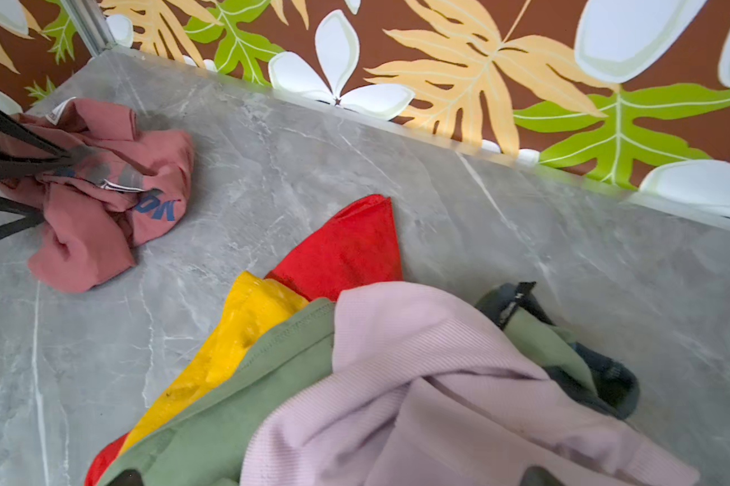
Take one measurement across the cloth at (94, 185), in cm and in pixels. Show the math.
True size ≈ 20.0 cm
Opposite edges: (63, 291), (119, 106)
Apparent size = √((119 − 63)² + (291 − 106)²) = 193 px
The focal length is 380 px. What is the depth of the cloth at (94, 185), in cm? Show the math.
Depth = focal length × true size / apparent size = 380 × 20.0 / 193 = 39.4 cm
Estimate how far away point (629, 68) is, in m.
0.353
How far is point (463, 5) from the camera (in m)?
0.384
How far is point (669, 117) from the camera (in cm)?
36.7
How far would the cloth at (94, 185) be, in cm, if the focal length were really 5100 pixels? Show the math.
Depth = focal length × true size / apparent size = 5100 × 20.0 / 193 = 528.5 cm
